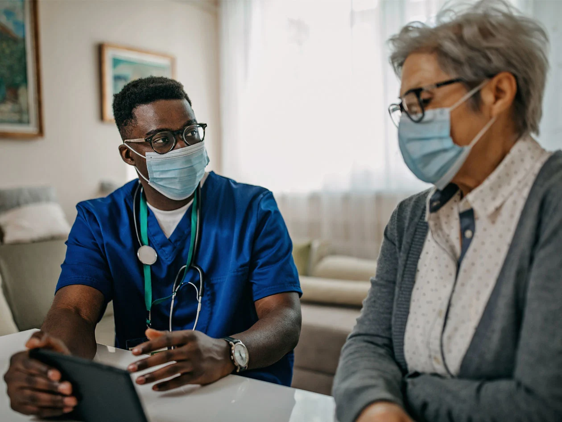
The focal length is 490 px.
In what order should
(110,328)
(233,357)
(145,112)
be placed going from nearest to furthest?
1. (233,357)
2. (145,112)
3. (110,328)

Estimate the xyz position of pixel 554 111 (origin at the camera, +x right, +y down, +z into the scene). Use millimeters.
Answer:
(1705, -619, 3072)

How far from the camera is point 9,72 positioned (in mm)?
2855

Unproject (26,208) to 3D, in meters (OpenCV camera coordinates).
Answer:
(-1.40, -0.01, 2.71)

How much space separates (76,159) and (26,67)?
630 millimetres

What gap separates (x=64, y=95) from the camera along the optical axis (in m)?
3.19

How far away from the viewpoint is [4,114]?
285cm

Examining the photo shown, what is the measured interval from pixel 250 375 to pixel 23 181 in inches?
93.7

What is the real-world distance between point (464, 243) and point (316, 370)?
1740 mm

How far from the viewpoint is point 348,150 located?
3695 millimetres

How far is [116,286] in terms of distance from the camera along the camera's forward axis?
1.40m

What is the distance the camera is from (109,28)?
11.3 feet

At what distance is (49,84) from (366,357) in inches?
115

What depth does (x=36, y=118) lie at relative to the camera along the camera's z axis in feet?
9.90

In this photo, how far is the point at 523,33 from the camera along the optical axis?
2.64 feet

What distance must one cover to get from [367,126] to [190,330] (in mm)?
2880

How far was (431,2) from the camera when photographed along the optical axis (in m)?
3.29

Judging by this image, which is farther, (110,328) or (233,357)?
(110,328)

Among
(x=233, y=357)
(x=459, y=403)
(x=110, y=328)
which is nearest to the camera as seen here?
(x=459, y=403)

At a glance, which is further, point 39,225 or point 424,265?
point 39,225

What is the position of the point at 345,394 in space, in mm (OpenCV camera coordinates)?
(105, 299, 803)

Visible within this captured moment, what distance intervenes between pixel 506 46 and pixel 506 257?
0.34m

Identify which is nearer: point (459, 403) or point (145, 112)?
point (459, 403)
